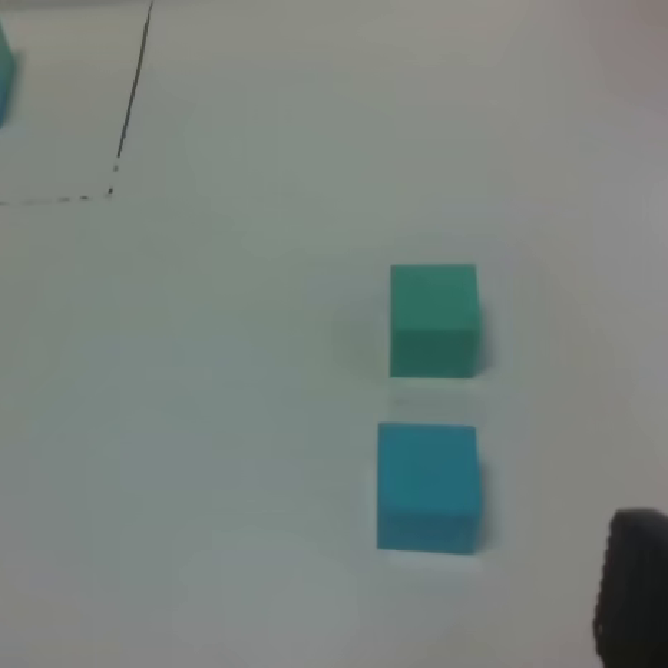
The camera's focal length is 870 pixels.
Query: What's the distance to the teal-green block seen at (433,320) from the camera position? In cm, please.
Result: 41.3
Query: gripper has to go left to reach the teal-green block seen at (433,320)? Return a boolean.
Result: false
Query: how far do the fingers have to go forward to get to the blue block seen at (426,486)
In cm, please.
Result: 20.6
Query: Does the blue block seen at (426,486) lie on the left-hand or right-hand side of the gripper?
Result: right
